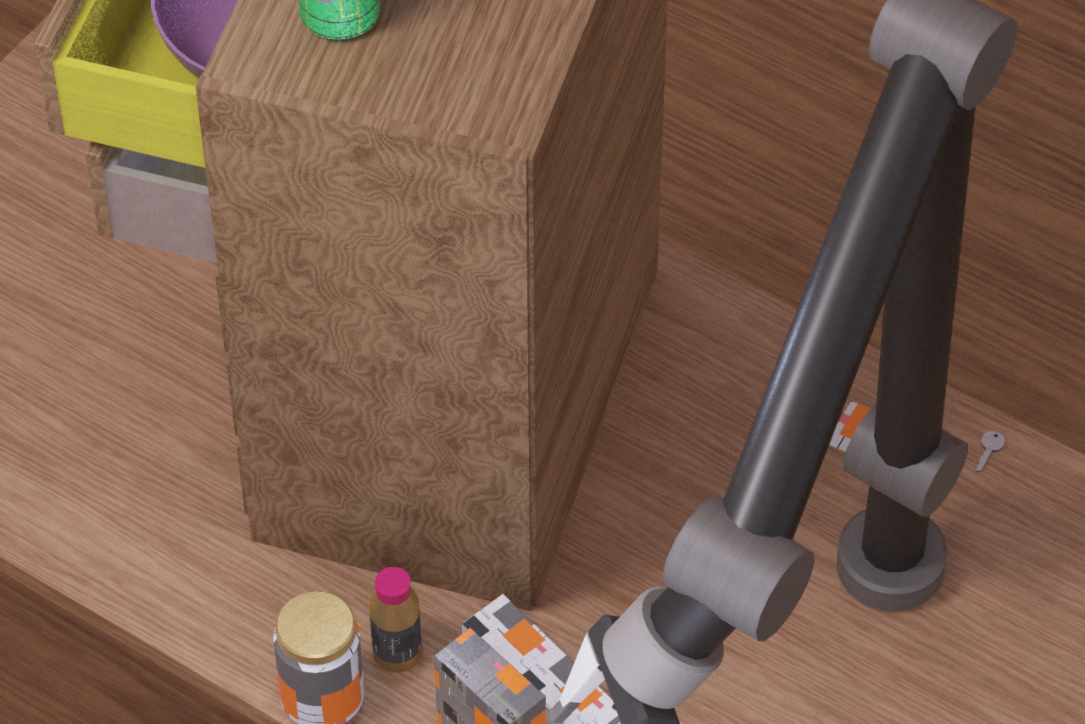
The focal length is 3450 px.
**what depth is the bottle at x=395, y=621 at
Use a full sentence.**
The bottle at x=395, y=621 has a depth from the camera of 2.91 metres.

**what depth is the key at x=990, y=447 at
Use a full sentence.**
The key at x=990, y=447 has a depth from the camera of 3.11 metres.

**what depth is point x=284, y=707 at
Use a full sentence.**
Point x=284, y=707 has a depth from the camera of 2.94 metres.

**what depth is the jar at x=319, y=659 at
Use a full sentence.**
The jar at x=319, y=659 has a depth from the camera of 2.85 metres.

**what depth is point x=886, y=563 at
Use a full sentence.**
Point x=886, y=563 has a depth from the camera of 2.98 metres.

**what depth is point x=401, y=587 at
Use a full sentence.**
Point x=401, y=587 has a depth from the camera of 2.90 metres.

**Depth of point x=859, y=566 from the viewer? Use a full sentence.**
Point x=859, y=566 has a depth from the camera of 3.00 metres.

